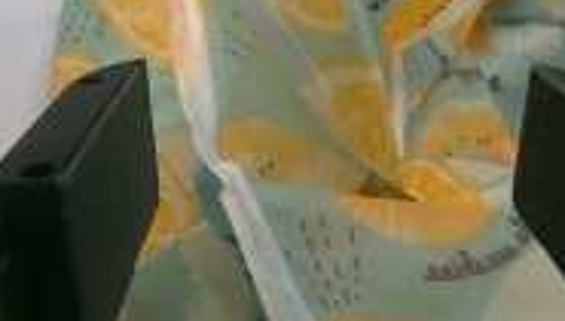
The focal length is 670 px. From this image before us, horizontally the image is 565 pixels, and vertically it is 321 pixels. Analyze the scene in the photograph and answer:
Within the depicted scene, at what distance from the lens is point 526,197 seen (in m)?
0.107

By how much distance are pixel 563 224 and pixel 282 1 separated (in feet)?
0.230

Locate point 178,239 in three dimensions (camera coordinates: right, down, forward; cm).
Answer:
(-2.2, 1.7, 14.6)

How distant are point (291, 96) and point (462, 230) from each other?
0.145ft

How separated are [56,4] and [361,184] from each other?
115 millimetres

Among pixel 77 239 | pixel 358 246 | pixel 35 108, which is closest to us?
pixel 77 239

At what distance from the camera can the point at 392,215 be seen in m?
0.130

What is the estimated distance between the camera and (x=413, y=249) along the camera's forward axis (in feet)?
0.420

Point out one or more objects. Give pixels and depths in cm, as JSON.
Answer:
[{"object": "bag", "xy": [227, 175], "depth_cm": 12.0}]

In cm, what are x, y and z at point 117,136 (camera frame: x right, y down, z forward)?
(-2.3, -0.3, 9.2)

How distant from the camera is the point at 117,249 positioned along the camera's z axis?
9.1 centimetres

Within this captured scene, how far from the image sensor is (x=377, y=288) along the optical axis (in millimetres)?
124

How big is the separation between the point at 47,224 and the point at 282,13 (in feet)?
0.249

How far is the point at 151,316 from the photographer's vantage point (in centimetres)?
13.8

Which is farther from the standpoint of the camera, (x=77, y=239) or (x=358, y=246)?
(x=358, y=246)

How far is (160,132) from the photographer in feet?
0.545

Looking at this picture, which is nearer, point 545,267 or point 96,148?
point 96,148

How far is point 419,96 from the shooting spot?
184mm
